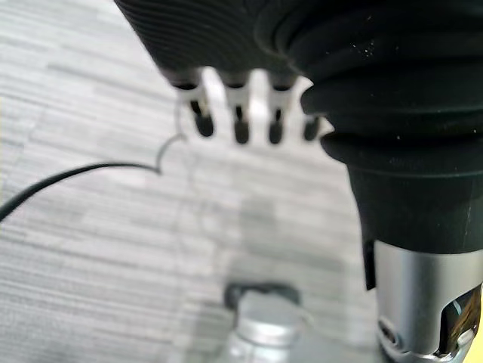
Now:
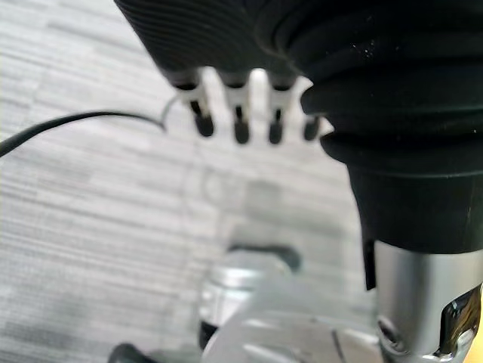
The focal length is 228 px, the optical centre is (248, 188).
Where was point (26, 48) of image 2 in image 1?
[24, 89]
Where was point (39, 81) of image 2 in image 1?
[36, 120]
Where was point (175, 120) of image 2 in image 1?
[171, 156]
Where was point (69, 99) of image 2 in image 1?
[65, 137]
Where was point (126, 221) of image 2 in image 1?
[118, 261]
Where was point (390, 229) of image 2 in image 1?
on the gripper
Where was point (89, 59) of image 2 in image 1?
[87, 99]
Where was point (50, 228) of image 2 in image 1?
[38, 270]
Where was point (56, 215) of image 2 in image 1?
[45, 256]
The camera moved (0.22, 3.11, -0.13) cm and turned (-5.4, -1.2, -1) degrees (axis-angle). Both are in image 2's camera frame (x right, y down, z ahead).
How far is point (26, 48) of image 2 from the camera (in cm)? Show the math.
Match in image 1: (24, 89)
Lens distortion: small
With the camera's turn undone = (24, 89) rotated by (5.4, 1.2, 1) degrees = (25, 61)
Parallax in y = 61 - 48 = 13 px
Pixels from centre = 61 - 188 = -127 px
Depth = (focal length · move down - pixels from centre · move ahead) / parallax = (228 · 3.11 - (-127) · (-0.13)) / 13 = (709.08 - 16.51) / 13 = 692.57 / 13 = 53.3 cm
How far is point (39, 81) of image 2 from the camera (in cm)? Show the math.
Match in image 1: (36, 120)
Lens distortion: small
With the camera's turn undone = (36, 120) rotated by (5.4, 1.2, 1) degrees = (39, 94)
Parallax in y = 94 - 81 = 13 px
Pixels from centre = 94 - 188 = -94 px
Depth = (focal length · move down - pixels from centre · move ahead) / parallax = (228 · 3.11 - (-94) · (-0.13)) / 13 = (709.08 - 12.22) / 13 = 696.86 / 13 = 53.6 cm
